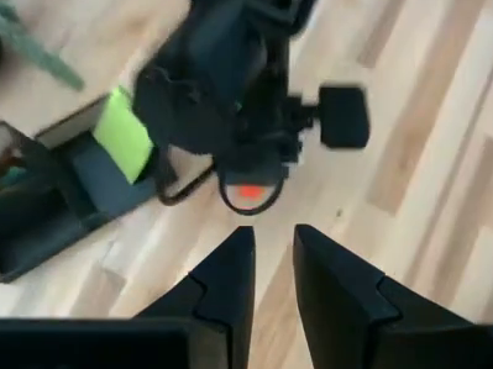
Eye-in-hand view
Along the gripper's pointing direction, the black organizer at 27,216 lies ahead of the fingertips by 265 mm.
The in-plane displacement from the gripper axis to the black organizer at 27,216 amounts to 224 mm to the left and 120 mm down.
